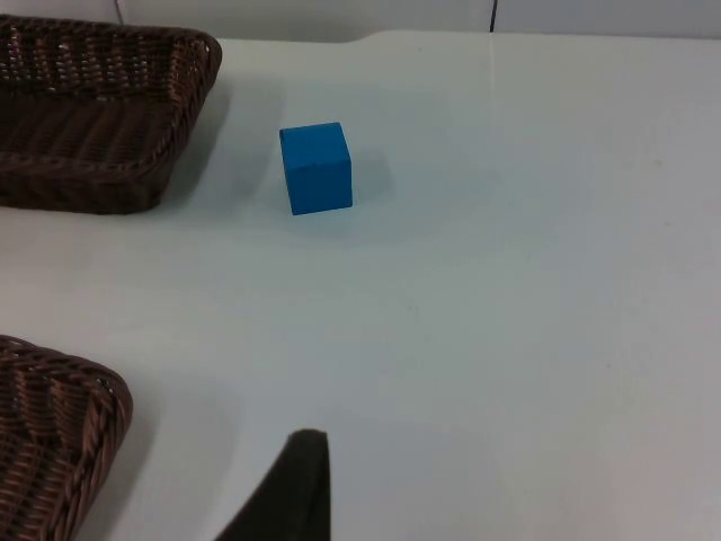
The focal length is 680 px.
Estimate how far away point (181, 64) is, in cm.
60.3
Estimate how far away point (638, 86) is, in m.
0.656
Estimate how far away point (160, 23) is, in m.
0.740
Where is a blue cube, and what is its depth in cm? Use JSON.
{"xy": [317, 169], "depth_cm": 51.5}
